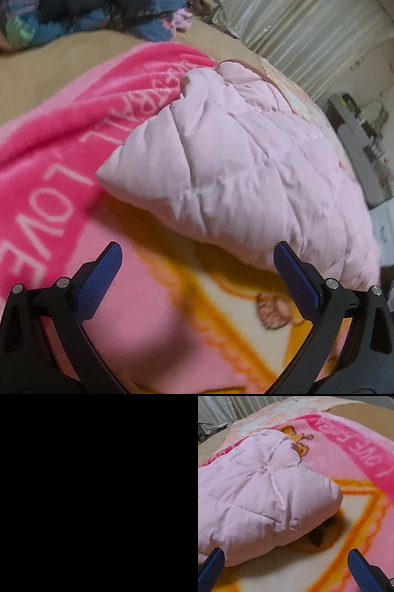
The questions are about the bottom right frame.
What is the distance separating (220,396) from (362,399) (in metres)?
2.08

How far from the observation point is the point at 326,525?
20.7 centimetres

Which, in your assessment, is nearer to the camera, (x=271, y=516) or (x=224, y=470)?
(x=271, y=516)

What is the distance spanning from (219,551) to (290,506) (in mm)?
83

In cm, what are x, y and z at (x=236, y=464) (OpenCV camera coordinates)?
(-9.6, -5.0, 23.4)

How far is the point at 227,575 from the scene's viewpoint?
19.8 cm

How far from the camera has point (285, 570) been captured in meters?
0.18

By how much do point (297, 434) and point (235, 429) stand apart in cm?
84.4

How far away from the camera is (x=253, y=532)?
0.15 m

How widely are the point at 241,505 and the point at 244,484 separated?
3.5 centimetres

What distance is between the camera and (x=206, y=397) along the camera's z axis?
6.075 feet

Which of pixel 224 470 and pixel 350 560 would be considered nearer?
pixel 350 560

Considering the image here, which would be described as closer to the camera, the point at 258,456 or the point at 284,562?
the point at 284,562

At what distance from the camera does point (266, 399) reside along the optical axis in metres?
2.21

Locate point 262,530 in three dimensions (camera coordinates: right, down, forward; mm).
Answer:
(-34, 38, 153)

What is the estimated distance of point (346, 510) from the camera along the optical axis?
20.9 centimetres

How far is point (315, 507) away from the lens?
0.16 m

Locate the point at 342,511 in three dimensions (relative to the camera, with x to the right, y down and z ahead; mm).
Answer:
(67, 24, 210)

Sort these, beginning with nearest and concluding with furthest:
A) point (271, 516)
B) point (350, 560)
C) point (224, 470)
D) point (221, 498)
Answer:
1. point (350, 560)
2. point (271, 516)
3. point (221, 498)
4. point (224, 470)

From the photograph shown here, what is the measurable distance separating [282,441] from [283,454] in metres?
0.07

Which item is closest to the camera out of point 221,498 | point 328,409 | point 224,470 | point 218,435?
point 221,498

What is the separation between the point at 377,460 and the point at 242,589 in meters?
0.32

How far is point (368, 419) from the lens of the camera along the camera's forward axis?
418mm
